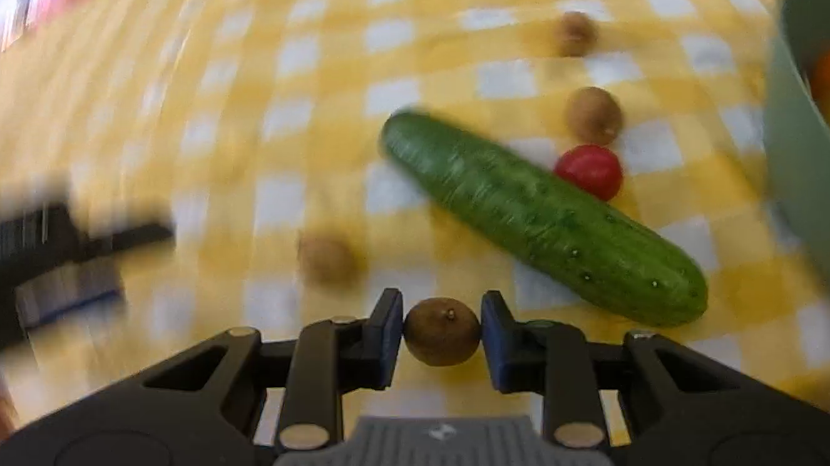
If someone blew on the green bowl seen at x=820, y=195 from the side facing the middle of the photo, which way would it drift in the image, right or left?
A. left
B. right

B. right

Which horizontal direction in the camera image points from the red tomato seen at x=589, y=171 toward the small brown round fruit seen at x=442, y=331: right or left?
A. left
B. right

A. left

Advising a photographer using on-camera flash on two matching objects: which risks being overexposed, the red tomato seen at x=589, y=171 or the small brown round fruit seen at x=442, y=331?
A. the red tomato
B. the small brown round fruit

B. the small brown round fruit

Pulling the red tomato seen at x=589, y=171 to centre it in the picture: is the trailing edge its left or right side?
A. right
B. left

A. right

